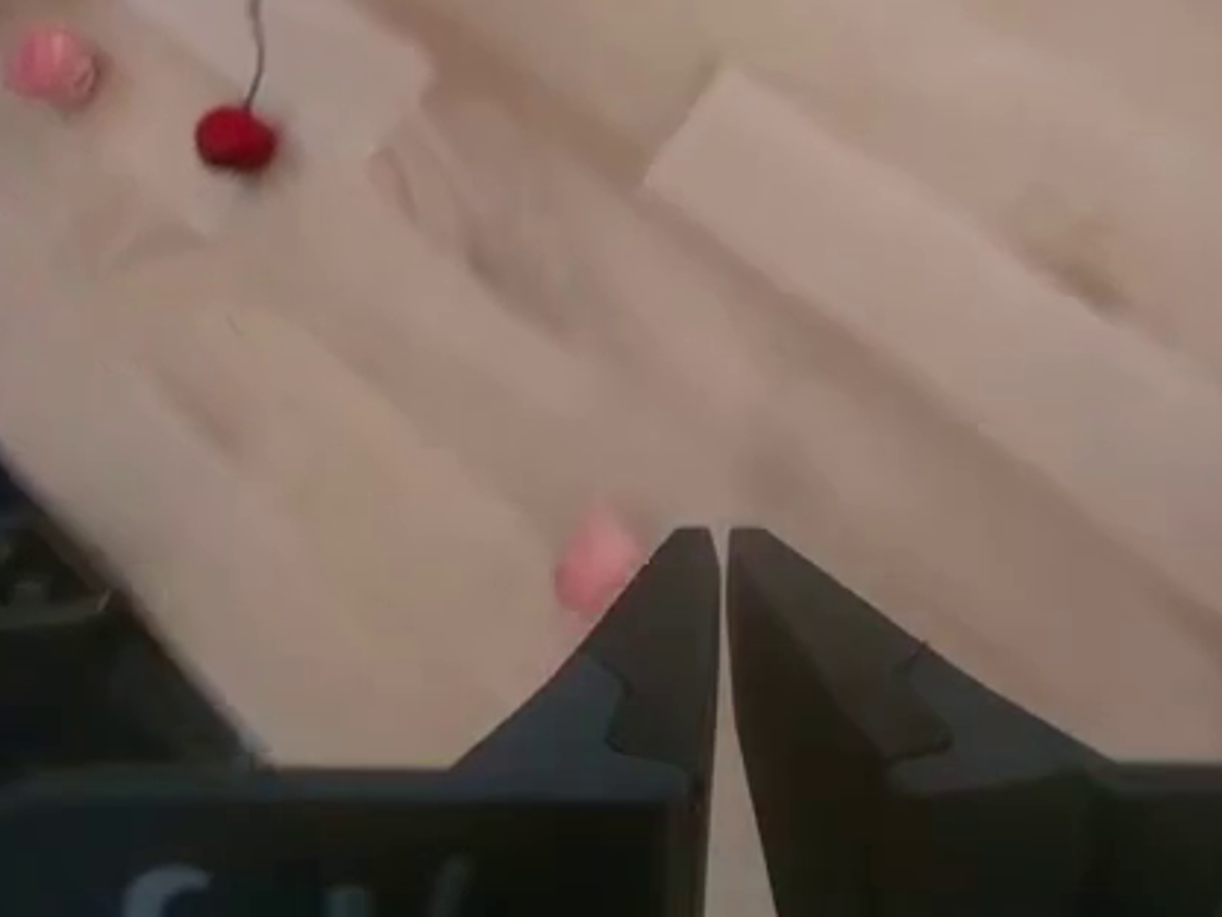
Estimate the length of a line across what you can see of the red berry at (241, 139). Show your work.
True size ≈ 2.5 cm
Edge pixels: (195, 139), (277, 139)
Size in pixels = 277 − 195 = 82 px
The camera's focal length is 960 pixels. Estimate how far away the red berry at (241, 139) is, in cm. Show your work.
Depth = focal length × true size / size in pixels = 960 × 2.5 / 82 = 29.3 cm
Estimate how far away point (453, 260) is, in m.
0.291
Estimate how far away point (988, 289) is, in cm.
24.8
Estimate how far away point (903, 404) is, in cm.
24.9
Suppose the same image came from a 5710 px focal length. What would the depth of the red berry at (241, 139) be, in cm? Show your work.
Depth = focal length × true size / size in pixels = 5710 × 2.5 / 82 = 174.1 cm
